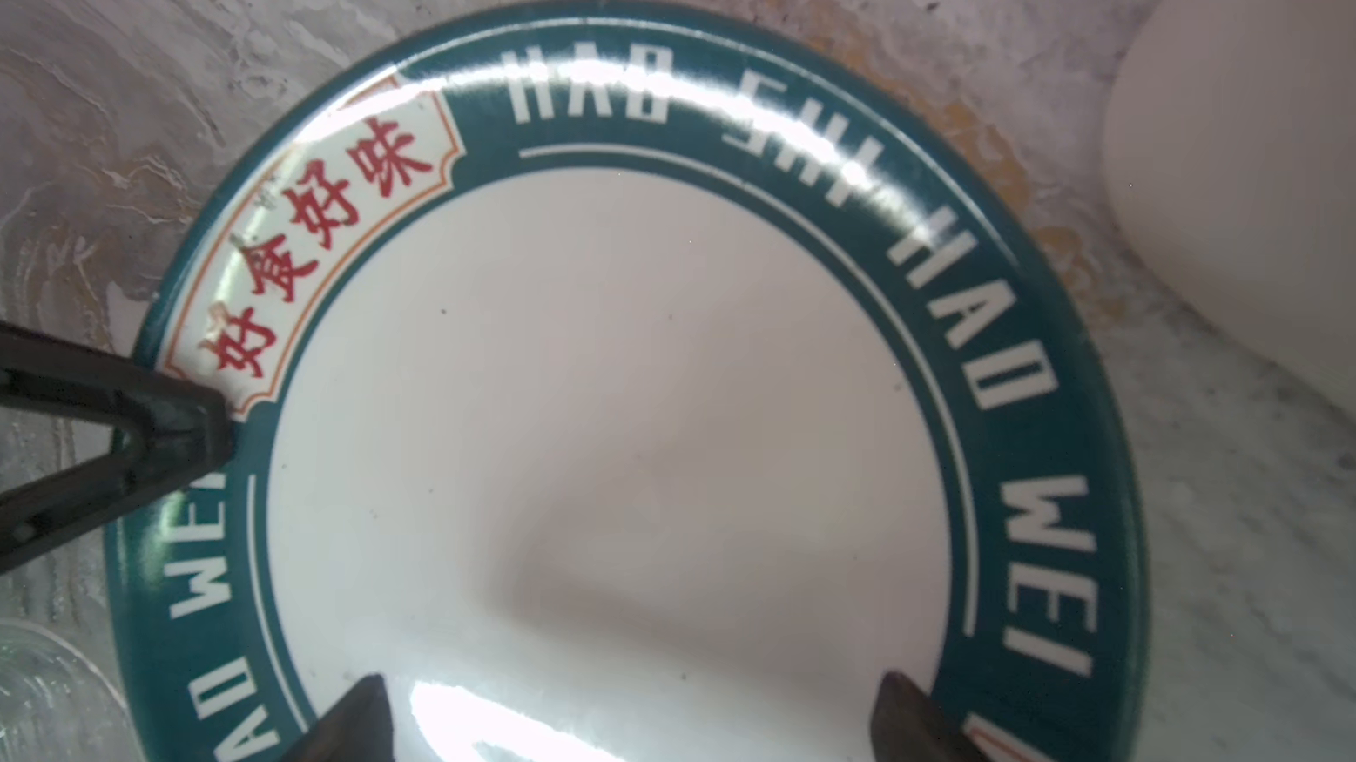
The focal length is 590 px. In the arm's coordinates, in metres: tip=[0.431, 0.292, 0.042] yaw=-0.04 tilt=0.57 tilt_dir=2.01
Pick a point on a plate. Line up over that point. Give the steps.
Plate: pixel (637, 345)
Where the gripper would land: (654, 663)
Gap right in the picture ≈ -0.002 m
Gap up in the picture ≈ 0.057 m
Picture right, in the arm's axes = (cos(yaw), sin(yaw)) = (cos(-0.04), sin(-0.04)) = (0.999, -0.040)
Picture up, in the arm's axes = (-sin(yaw), cos(yaw)) = (0.040, 0.999)
Move = gap right * picture right + gap up * picture up = -0.002 * (0.999, -0.040) + 0.057 * (0.040, 0.999) = (0.000, 0.057) m
New position = tip + move = (0.431, 0.292) + (0.000, 0.057) = (0.431, 0.349) m
Distance to move = sqrt(0.000^2 + 0.057^2) = 0.057 m
Lined up already (within 0.02 m)? 0.057 >= 0.02, so no
